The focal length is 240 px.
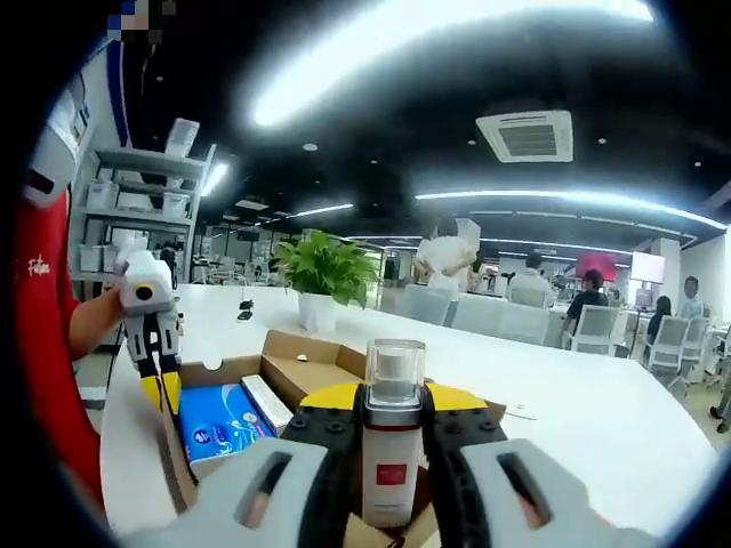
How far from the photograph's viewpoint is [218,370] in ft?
0.777

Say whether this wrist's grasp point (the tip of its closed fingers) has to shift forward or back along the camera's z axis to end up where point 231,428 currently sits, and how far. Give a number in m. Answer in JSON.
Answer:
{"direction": "forward", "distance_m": 0.034}

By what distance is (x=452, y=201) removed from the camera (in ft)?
13.748

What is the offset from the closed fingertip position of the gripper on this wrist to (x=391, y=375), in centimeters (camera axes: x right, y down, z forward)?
(-0.9, -1.3, -2.7)

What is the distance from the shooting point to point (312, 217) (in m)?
5.280

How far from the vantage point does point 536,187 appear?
287.1cm

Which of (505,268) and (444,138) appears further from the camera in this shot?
(505,268)

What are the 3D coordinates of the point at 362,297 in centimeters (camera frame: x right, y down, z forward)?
(-7.5, 6.2, 80.8)

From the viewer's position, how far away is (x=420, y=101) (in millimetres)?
1882

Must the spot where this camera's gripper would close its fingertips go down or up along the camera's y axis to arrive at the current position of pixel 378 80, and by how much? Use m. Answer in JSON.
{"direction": "up", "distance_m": 1.899}

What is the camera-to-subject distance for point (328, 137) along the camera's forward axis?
2.739 m

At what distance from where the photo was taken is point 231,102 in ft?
5.969

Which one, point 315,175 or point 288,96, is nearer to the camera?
point 288,96

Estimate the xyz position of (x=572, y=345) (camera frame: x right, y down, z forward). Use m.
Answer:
(1.774, 0.629, 1.703)

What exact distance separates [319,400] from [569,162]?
3312mm

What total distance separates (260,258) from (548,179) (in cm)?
573.7

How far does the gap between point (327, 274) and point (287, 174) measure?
3987 millimetres

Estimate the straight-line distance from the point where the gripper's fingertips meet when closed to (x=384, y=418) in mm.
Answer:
37

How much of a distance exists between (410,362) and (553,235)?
486.0 cm

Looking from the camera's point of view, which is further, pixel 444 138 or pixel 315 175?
pixel 315 175

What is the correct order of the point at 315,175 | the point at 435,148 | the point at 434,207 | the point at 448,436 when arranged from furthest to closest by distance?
the point at 434,207, the point at 315,175, the point at 435,148, the point at 448,436

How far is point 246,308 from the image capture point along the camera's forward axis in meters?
0.899

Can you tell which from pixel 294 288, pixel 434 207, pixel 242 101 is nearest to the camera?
pixel 294 288

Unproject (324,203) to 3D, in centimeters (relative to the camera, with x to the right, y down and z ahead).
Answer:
(-134.5, -168.2, 509.2)

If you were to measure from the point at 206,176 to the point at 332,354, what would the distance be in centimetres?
233.8

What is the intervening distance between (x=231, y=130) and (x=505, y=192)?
4244 millimetres

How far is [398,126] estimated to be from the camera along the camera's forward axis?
7.780 ft
